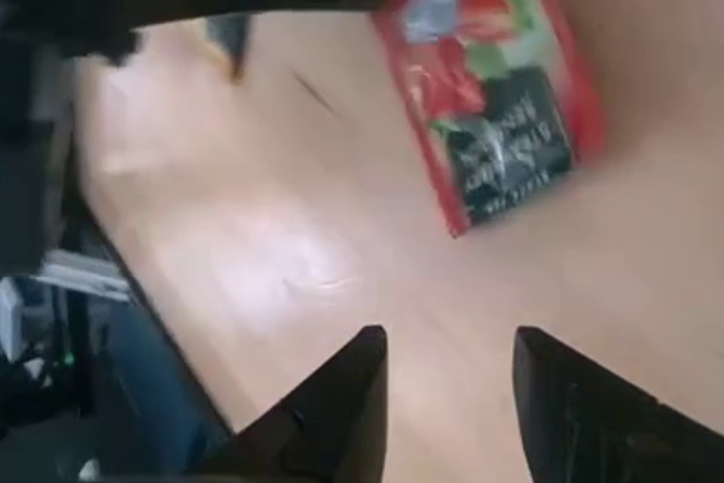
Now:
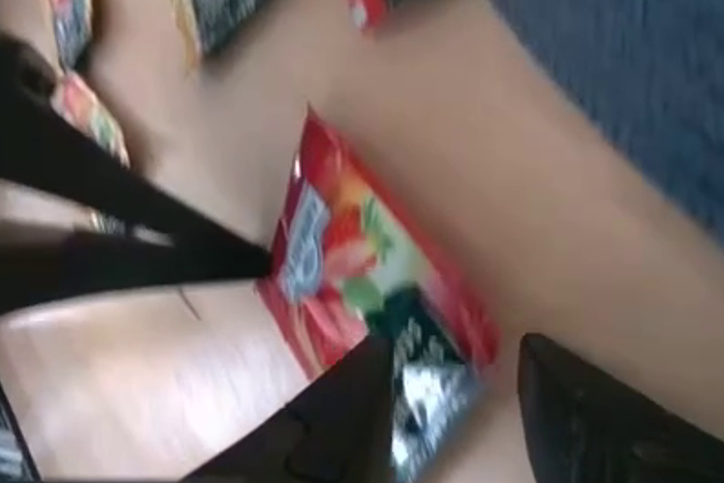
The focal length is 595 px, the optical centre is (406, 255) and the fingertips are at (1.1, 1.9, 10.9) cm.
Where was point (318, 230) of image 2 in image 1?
out of view
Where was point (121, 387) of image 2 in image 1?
[246, 214]
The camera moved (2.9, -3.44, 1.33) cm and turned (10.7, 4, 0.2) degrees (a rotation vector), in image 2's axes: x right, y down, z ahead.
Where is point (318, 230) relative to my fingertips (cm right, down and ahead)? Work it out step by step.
Match in image 1: out of view, so can't triangulate
Depth by eye ≈ 14.2 cm
Right of the camera = (x − centre x) × depth ÷ focal length = (318 − 406) × 14.2 ÷ 595 = -2.1 cm
Down from the camera = (y − centre y) × depth ÷ focal length = (230 − 255) × 14.2 ÷ 595 = -0.6 cm
Offset = (right, down, depth) − fingertips = (-2.1, -0.6, 14.2) − (1.1, 1.9, 10.9) = (-3.2, -2.5, 3.3) cm
Is that point where the fingertips would close? no
